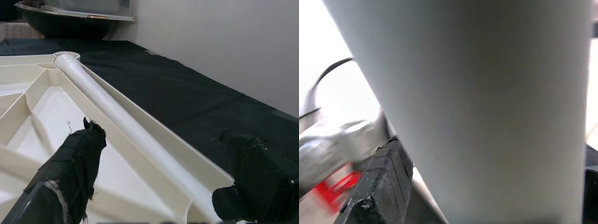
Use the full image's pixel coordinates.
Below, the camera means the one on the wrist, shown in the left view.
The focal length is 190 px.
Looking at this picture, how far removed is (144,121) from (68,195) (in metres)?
0.197

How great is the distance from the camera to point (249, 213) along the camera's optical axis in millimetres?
76

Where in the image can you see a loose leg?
[116, 112]

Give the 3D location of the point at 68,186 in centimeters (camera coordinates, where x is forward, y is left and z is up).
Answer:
(6.4, 2.8, -2.5)

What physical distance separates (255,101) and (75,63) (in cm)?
41.0

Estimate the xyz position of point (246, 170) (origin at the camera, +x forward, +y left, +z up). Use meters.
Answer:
(0.080, -0.039, -0.024)

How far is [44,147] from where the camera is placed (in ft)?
0.725

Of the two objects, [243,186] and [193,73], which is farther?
[193,73]

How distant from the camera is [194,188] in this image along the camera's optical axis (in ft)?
0.577

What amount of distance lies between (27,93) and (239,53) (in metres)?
0.486

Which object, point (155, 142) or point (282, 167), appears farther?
point (155, 142)

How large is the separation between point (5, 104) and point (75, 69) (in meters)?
0.132

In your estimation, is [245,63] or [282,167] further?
[245,63]

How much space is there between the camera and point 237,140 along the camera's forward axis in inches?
3.49

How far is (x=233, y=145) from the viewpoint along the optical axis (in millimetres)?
91

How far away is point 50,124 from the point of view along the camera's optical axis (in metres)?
0.252

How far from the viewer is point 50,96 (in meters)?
0.319

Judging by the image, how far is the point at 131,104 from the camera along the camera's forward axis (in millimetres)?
284
